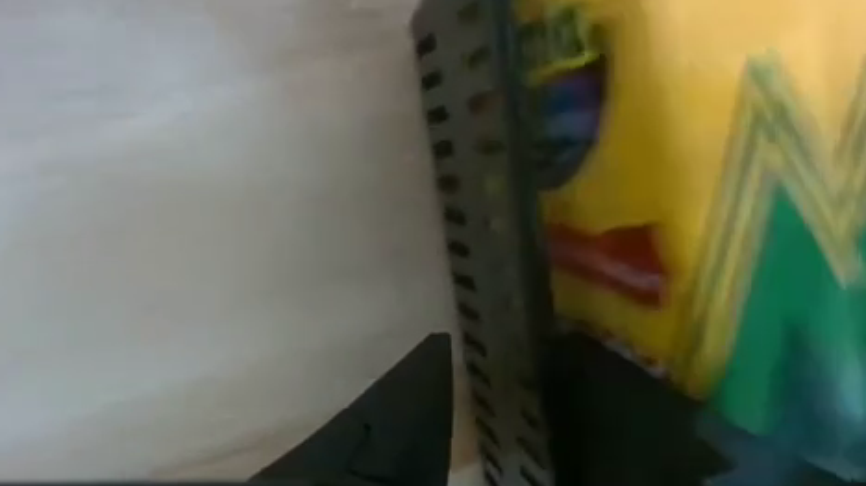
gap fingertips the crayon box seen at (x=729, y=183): 4.9 cm
